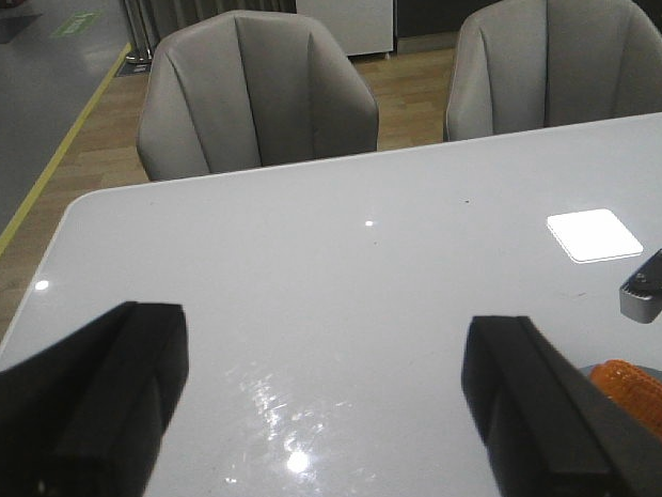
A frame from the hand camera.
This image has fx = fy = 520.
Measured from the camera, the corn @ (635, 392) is 0.379 metres away.
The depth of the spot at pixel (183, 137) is 1.049 metres.
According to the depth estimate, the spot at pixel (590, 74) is 1.030 metres from the camera.
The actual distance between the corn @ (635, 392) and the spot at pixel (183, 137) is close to 0.905 metres.
